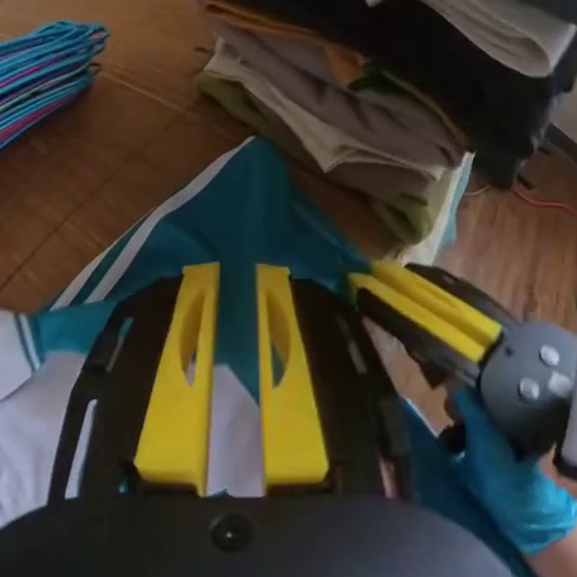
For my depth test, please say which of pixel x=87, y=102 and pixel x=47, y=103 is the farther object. Between pixel x=87, y=102 and pixel x=47, y=103, the greater distance from the camera belongs to pixel x=87, y=102.
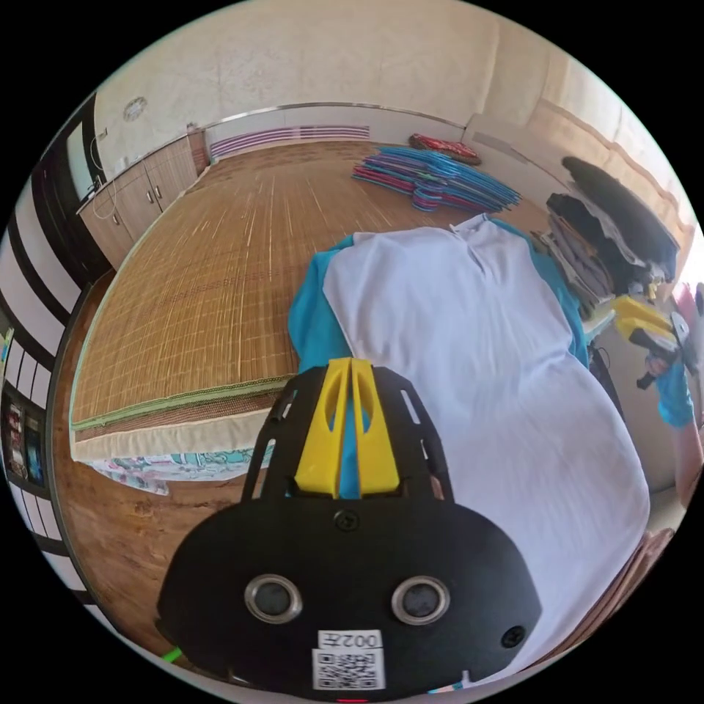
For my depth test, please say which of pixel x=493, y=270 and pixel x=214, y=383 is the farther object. Between pixel x=493, y=270 and pixel x=214, y=383, the greater distance from the camera belongs to pixel x=493, y=270.
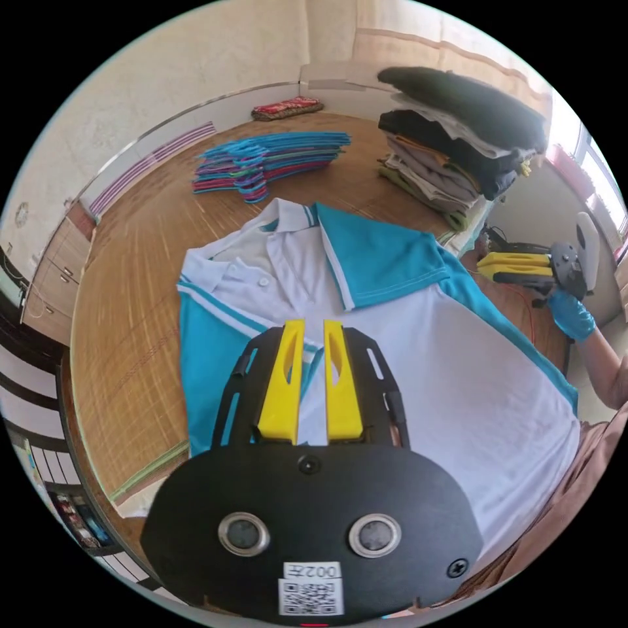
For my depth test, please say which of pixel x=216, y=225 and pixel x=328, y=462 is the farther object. Between pixel x=216, y=225 and pixel x=328, y=462, the greater distance from the camera belongs to pixel x=216, y=225.
